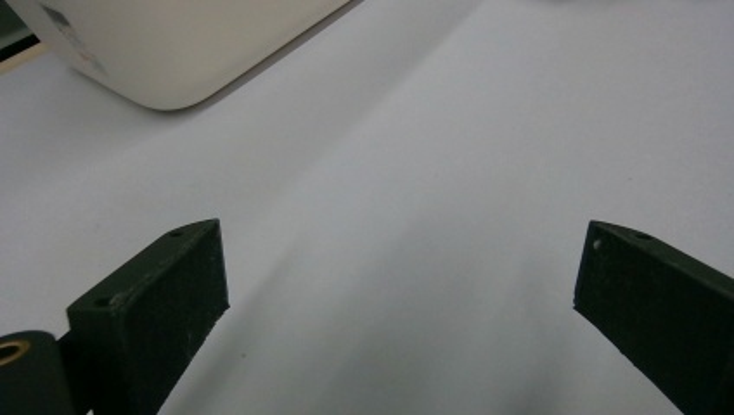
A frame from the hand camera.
| the surface at (x=170, y=172) camera range (mm) | 202 |
| the surface at (x=289, y=192)/the surface at (x=400, y=249) closer to camera | surface at (x=400, y=249) |
| distance between the surface at (x=170, y=172) and the surface at (x=289, y=192) (mm) | 73 |
| measured depth of the surface at (x=300, y=101) (mm) | 225 |
| the surface at (x=270, y=348) distance from viewpoint (mm) | 136 |
